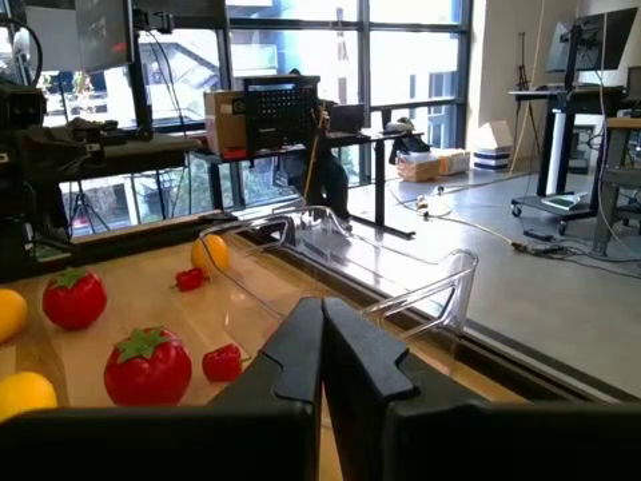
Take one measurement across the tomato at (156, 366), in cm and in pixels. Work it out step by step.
Actual span ≈ 6.5 cm
Edges: (106, 366), (190, 366)
Span in pixels = 190 - 106 = 84 px
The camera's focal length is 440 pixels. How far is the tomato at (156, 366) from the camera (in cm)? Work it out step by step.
Depth = focal length × actual span / span in pixels = 440 × 6.5 / 84 = 34.0 cm
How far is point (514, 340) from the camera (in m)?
1.93
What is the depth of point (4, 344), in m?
0.48
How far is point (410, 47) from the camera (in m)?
4.89
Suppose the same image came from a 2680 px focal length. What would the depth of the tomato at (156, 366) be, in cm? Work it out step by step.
Depth = focal length × actual span / span in pixels = 2680 × 6.5 / 84 = 207.4 cm
